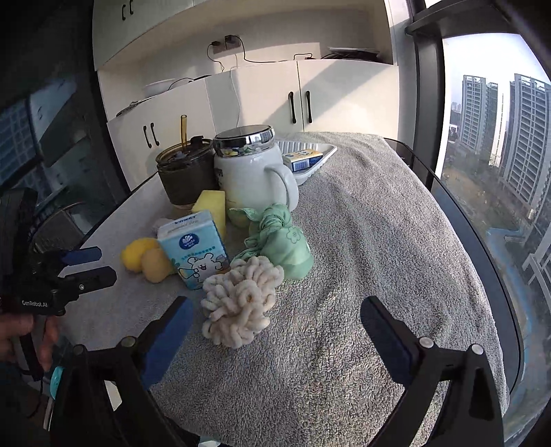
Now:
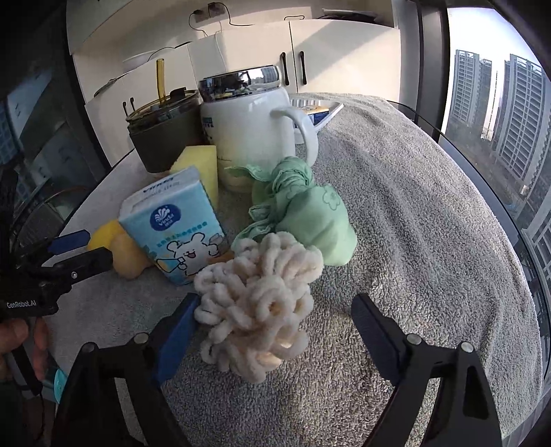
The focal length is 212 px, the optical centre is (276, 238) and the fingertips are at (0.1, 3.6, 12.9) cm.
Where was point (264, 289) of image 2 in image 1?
[243, 287]
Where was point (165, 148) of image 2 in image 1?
[186, 186]
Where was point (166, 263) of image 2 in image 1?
[185, 272]
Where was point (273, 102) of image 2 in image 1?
[267, 160]
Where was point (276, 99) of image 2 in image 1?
[270, 157]
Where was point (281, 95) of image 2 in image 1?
[274, 153]
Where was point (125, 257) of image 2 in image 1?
[155, 266]
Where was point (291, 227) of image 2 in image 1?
[267, 253]
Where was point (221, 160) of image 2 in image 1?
[228, 201]
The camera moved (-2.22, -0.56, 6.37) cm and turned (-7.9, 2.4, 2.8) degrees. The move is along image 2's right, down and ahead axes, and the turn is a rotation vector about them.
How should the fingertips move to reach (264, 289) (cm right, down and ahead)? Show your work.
In image 1: (243, 287)
Lens distortion: small
Without the rotation = (243, 287) rotated by (7.9, -2.4, -2.8) degrees = (236, 259)
Shift in y = 259 - 289 = -30 px
Pixels from centre = 259 - 238 = 21 px
Depth = (focal length · move down - pixels from centre · move ahead) / shift = (212 · (-0.56) - 21 · 6.37) / (-30) = (-118.72 - 133.77) / (-30) = -252.49 / (-30) = 8.4 cm
Right of the camera = (x - centre x) · depth / focal length = (264 - 276) · 8.4 / 212 = -0.5 cm
Down from the camera = (y - centre y) · depth / focal length = (289 - 238) · 8.4 / 212 = 2.0 cm
From the fingertips = (right, down, depth) - fingertips = (-0.5, 2.0, 8.4) - (0.1, 3.6, 12.9) = (-0.6, -1.6, -4.5) cm
If I closed now, would that point be between the fingertips? no
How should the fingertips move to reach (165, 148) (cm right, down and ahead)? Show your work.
In image 1: (186, 186)
Lens distortion: too large to triangulate
Estimated depth ≈ 17.0 cm
Right of the camera ≈ -10.6 cm
Down from the camera ≈ -8.7 cm
From the fingertips = (right, down, depth) - fingertips = (-10.6, -8.7, 17.0) - (0.1, 3.6, 12.9) = (-10.7, -12.3, 4.1) cm
If I closed now, would that point be between the fingertips? no
